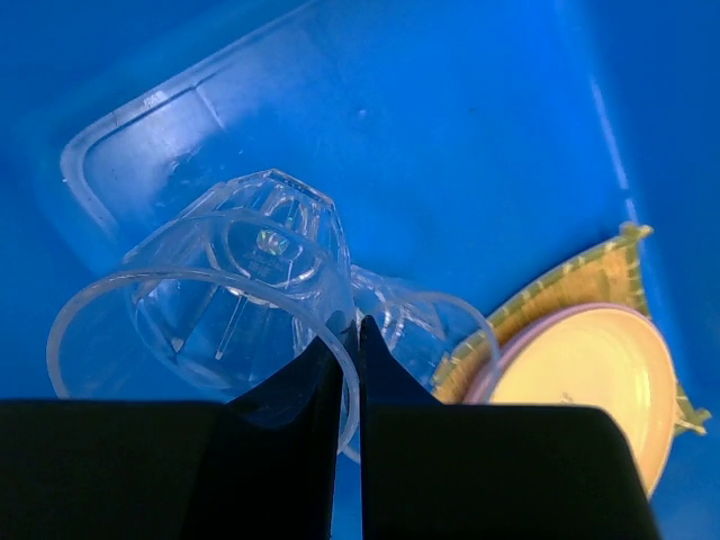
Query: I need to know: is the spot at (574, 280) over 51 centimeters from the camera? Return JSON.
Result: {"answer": false}
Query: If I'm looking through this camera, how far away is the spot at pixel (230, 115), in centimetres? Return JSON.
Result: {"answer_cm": 22.2}
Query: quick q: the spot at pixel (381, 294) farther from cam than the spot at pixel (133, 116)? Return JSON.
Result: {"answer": true}
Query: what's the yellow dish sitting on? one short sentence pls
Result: It's sitting on a yellow-green leaf-shaped piece with a segmented border.
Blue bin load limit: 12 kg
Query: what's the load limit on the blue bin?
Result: 12 kg
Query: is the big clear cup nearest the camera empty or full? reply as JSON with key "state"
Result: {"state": "empty"}
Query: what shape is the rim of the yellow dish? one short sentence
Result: The rim is round.
